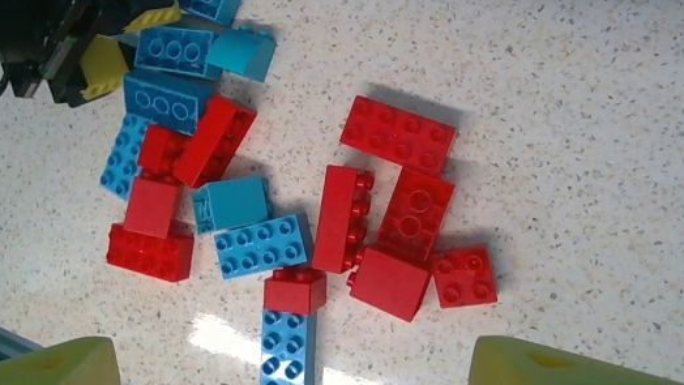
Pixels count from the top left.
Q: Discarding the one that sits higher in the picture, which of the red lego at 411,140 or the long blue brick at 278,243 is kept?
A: the long blue brick
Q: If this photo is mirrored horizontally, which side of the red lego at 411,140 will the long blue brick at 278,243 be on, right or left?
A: right
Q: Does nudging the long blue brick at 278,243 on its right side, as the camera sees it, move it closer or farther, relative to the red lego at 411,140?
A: farther
